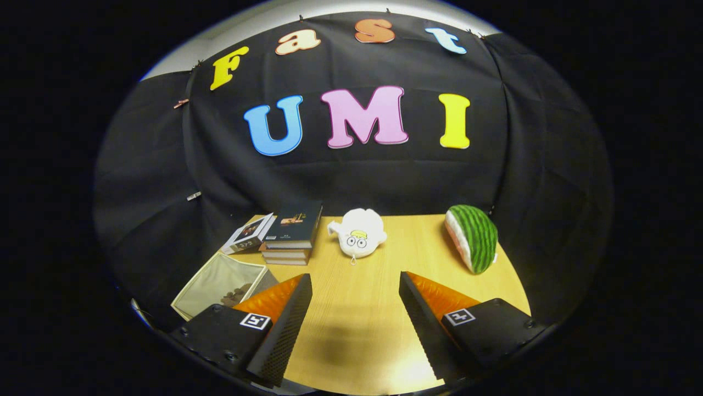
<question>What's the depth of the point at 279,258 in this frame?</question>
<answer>53.4 cm</answer>
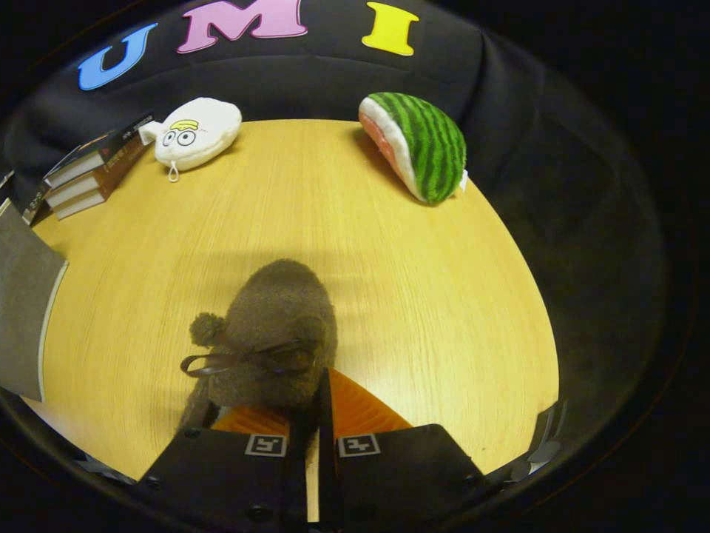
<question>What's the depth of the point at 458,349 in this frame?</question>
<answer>21.2 cm</answer>
